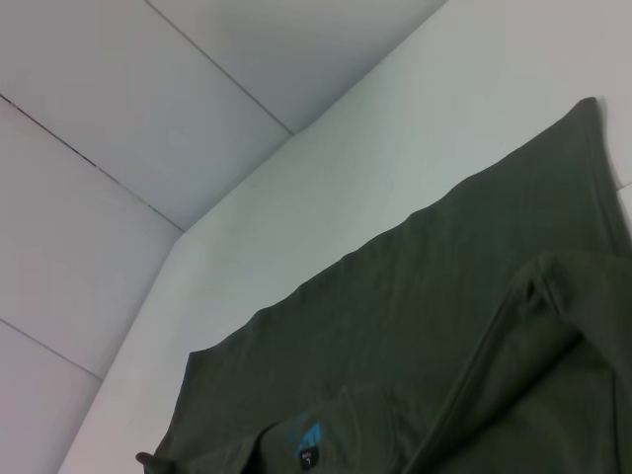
The scene depth at the shirt at x=424, y=326 is 0.418 meters.
Of the pair the point at x=196, y=451 and the point at x=39, y=59, the one farther out is the point at x=39, y=59.
Taking the point at x=314, y=428 as the reference, the point at x=21, y=456 is farther away by 0.454 meters.
The 3D distance between the point at x=306, y=121 and the shirt at x=424, y=326 comes to 0.690 meters.
From the viewpoint of this photo, the point at x=80, y=356 is 1.028 meters away.
